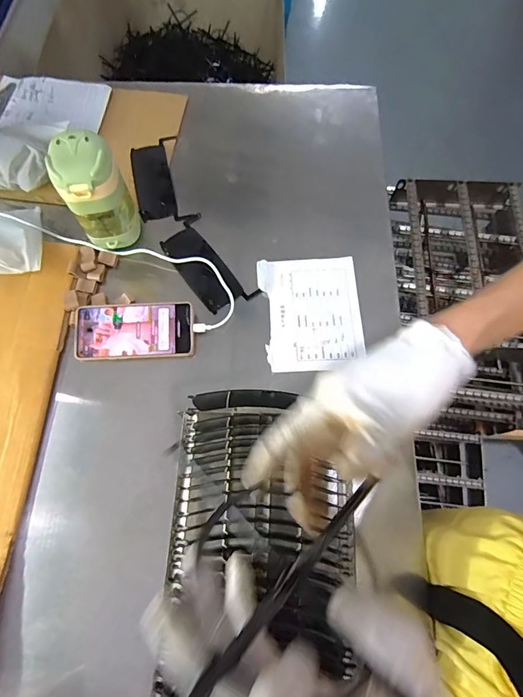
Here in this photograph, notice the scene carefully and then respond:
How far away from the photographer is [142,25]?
1.57 metres

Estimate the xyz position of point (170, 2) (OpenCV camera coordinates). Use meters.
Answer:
(-0.348, -1.329, 1.527)

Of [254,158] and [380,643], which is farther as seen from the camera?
[254,158]

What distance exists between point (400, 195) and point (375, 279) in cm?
23.3

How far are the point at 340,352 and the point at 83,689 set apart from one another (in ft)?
1.54

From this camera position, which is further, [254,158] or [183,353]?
[254,158]

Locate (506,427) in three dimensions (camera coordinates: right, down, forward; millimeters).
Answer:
(448, 144, 727)

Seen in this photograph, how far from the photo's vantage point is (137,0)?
152.1 cm

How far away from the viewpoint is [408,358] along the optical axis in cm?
24.6

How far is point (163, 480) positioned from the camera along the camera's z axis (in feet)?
1.68

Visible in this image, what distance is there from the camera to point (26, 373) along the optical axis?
53.1cm

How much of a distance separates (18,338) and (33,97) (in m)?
0.47

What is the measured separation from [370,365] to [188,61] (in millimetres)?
1681

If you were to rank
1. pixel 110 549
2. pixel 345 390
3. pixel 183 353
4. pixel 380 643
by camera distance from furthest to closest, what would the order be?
pixel 183 353
pixel 110 549
pixel 345 390
pixel 380 643

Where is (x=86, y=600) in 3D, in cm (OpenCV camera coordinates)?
(-19.5, 28.2, 44.4)

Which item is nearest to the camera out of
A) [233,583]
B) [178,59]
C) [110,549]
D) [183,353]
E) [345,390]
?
[233,583]

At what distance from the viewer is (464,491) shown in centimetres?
79.2

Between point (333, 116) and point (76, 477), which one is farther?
point (333, 116)

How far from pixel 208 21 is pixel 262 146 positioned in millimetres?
1295

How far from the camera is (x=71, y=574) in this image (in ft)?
1.49

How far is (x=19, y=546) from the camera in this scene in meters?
0.47

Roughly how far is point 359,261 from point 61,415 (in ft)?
1.54

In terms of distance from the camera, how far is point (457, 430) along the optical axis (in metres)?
0.81
